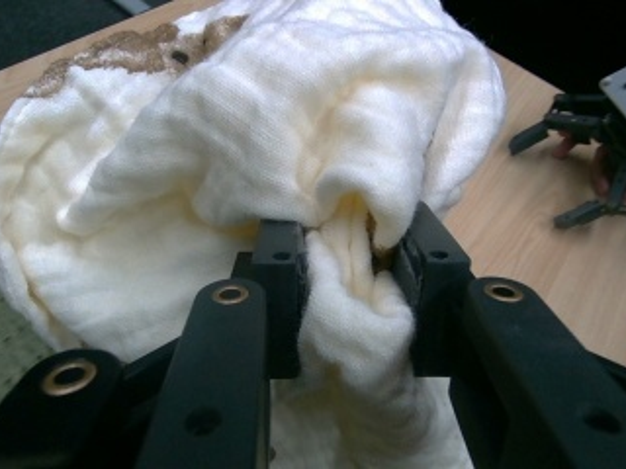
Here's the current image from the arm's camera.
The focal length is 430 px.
Looking through the camera, the spot at (470, 133) is about 11 cm away.
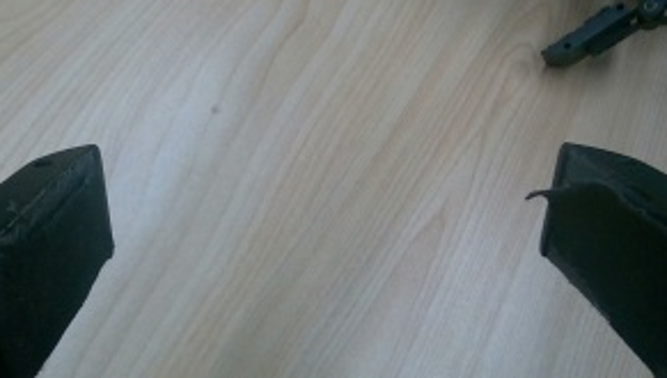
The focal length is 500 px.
Looking through the camera, the spot at (649, 113) is about 27 cm away.
